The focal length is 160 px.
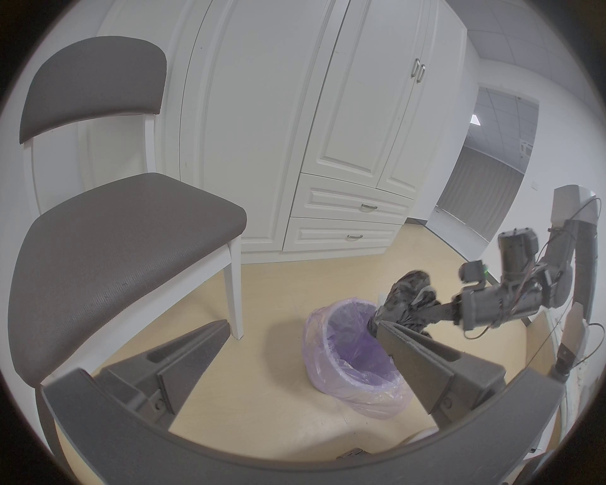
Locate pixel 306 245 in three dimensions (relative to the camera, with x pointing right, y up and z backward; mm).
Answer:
(23, -11, -796)

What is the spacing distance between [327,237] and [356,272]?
27.9cm

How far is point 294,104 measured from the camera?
1.339ft

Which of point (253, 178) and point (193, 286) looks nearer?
point (193, 286)

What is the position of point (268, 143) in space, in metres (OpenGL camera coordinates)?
(-0.106, 0.315, -0.461)

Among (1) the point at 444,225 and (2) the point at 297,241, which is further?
(1) the point at 444,225

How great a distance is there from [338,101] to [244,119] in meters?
0.316

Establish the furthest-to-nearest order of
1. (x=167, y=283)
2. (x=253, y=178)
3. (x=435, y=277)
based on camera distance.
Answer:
(x=435, y=277) → (x=253, y=178) → (x=167, y=283)

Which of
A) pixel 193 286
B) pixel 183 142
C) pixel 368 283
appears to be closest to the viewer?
pixel 193 286

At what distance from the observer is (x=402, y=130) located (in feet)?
1.863

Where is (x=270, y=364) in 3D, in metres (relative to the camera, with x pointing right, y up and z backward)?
(-0.097, -0.372, -0.424)

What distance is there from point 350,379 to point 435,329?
760mm

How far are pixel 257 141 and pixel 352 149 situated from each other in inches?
14.01

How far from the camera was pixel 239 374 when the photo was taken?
37.6 cm

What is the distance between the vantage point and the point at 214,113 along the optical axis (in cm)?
34.9

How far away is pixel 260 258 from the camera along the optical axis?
0.758 metres

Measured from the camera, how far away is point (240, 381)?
36.0cm

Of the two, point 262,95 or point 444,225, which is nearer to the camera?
point 262,95

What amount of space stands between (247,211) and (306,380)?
60.3cm

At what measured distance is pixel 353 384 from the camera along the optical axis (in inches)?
9.11

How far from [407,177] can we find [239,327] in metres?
1.009

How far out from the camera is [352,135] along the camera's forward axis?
53.0cm

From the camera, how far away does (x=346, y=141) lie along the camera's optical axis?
0.540 m
